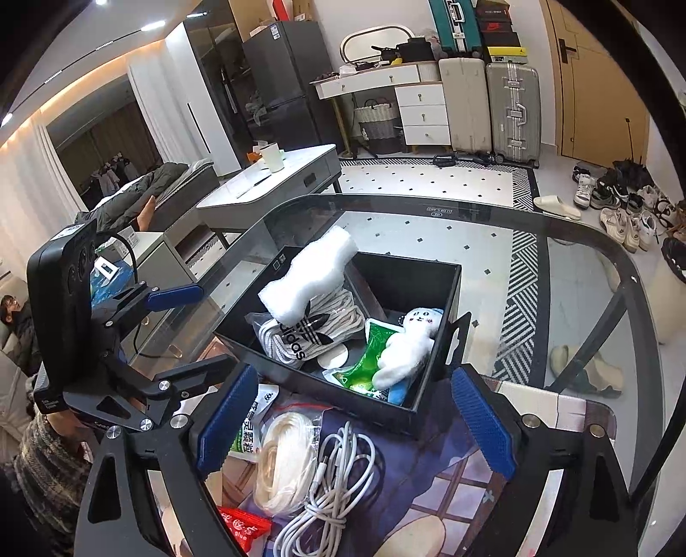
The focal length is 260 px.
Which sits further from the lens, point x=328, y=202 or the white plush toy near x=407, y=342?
Point x=328, y=202 sits farther back.

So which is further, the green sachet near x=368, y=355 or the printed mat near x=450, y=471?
I'd go with the green sachet.

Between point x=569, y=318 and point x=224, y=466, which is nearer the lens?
Going with point x=224, y=466.

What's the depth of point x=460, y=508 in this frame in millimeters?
Approximately 127 millimetres.

